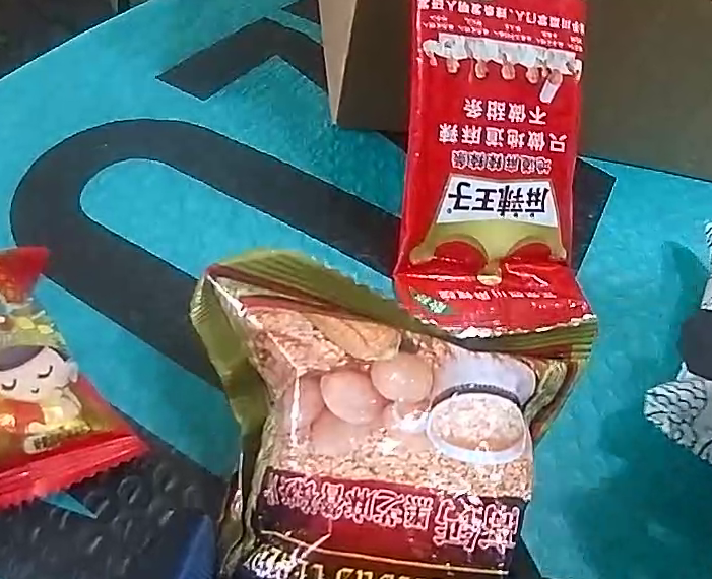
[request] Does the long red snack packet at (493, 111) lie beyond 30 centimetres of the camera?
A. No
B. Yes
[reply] A.
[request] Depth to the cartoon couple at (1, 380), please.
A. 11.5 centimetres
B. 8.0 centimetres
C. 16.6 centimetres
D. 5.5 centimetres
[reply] A.
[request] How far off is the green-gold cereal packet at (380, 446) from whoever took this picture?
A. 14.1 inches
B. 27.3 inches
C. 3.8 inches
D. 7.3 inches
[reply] C.
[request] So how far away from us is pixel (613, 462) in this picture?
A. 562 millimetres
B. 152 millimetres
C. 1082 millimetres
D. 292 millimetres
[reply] B.
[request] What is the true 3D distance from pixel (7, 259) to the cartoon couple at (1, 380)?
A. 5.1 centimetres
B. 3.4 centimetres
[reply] B.
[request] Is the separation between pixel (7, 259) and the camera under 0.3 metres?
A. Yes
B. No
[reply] A.
